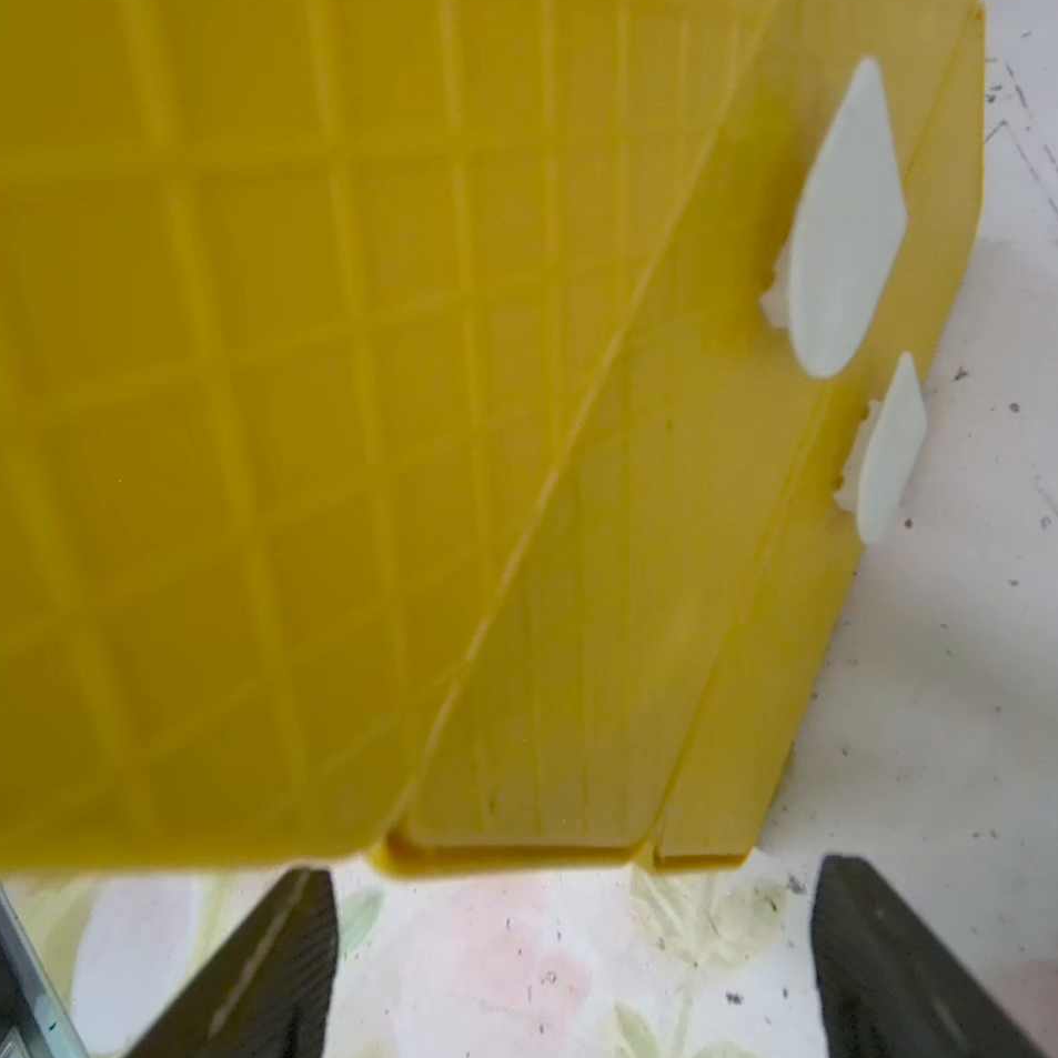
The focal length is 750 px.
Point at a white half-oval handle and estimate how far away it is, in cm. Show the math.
Pixel: (854, 210)
Edges: (798, 360), (888, 118)
Span in the image = √((888 − 798)² + (360 − 118)²) = 258 px
Real span ≈ 3.8 cm
Depth = focal length × real span / span in the image = 750 × 3.8 / 258 = 11.0 cm
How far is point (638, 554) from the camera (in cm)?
9.4
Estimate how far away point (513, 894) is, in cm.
21.4
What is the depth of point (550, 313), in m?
0.066
